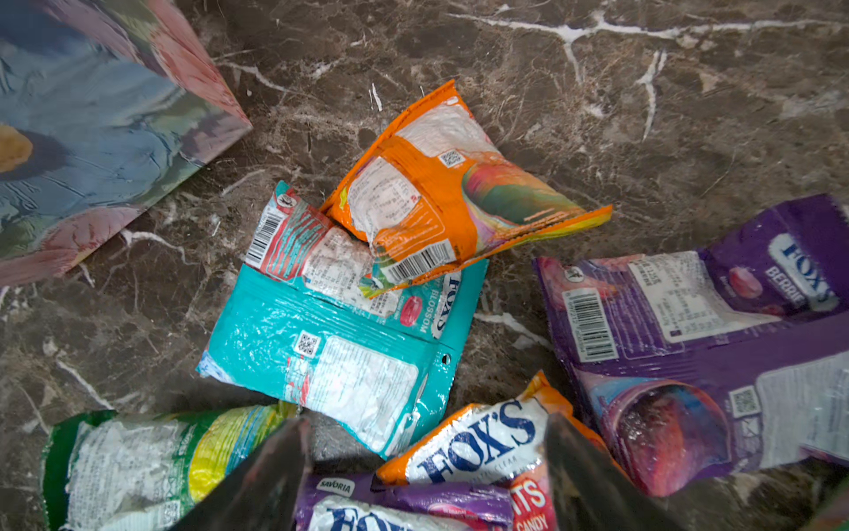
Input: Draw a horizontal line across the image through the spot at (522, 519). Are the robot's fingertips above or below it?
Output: Above.
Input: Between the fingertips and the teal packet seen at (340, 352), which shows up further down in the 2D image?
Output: The fingertips.
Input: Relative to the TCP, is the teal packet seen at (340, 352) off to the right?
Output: No.
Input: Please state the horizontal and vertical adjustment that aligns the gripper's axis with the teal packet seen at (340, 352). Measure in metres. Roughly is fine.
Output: Left: 0.05 m, then down: 0.04 m.
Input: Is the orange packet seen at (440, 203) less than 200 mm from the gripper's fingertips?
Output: Yes.
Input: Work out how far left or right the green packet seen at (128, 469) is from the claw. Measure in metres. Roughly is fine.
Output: Left: 0.18 m.
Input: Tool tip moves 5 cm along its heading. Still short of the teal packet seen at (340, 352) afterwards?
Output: Yes.
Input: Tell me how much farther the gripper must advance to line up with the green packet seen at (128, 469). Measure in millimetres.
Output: Around 42 mm.
